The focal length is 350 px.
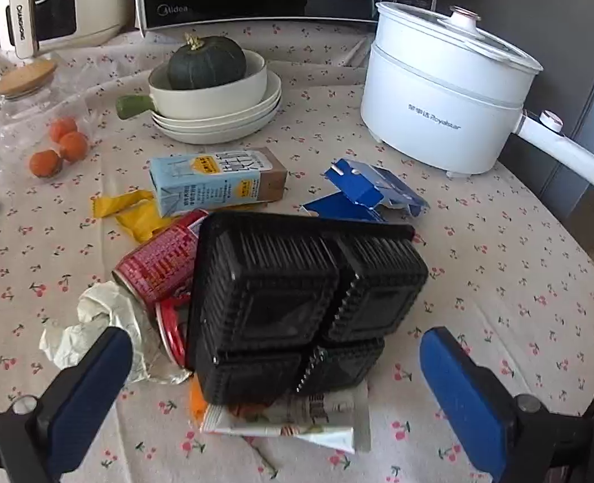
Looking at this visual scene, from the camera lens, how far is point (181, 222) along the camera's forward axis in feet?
0.823

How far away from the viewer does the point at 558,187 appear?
474mm

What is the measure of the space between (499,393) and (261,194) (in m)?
0.268

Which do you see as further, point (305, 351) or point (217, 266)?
point (305, 351)

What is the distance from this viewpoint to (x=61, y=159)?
0.337m

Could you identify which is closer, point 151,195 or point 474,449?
point 474,449

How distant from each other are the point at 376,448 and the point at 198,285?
6.17 inches

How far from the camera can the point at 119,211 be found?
308 millimetres

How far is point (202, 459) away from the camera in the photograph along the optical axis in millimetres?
184

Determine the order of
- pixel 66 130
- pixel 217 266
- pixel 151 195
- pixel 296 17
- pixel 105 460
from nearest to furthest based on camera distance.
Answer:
1. pixel 217 266
2. pixel 105 460
3. pixel 151 195
4. pixel 66 130
5. pixel 296 17

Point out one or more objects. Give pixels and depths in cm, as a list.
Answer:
- black compartment tray (301,307): 14.2 cm

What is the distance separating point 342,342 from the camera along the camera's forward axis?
6.93 inches

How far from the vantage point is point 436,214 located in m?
0.354

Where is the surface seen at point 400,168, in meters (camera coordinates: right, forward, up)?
(0.127, 0.404, 0.087)

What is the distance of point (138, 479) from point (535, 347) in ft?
1.073

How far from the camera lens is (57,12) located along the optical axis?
1.095 feet

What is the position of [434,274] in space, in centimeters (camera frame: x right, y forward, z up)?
(12.4, 29.4, -3.0)

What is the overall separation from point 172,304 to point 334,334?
10.6 cm
